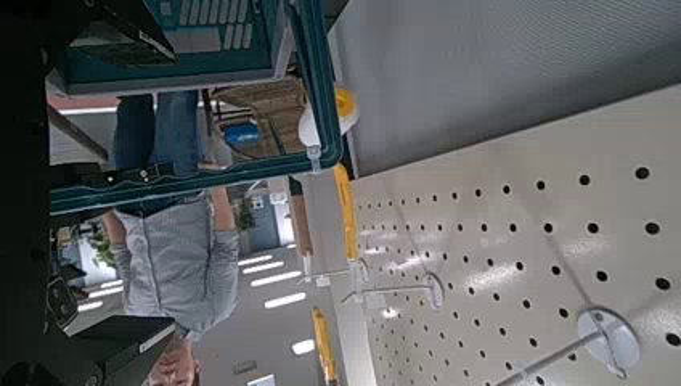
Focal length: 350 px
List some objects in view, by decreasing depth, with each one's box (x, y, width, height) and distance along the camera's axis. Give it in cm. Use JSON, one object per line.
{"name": "yellow plastic object", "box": [312, 307, 25, 77], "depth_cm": 47.7}
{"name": "metal pegboard hook", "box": [340, 272, 105, 37], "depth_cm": 36.0}
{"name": "yellow plastic object", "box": [334, 164, 24, 98], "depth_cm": 33.0}
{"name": "white bottle", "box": [299, 87, 61, 61], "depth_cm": 29.2}
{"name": "yellow plastic object", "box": [334, 87, 21, 30], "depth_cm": 29.2}
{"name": "white pegboard", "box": [353, 87, 328, 299], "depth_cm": 25.8}
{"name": "metal pegboard hook", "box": [496, 309, 145, 77], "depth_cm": 20.3}

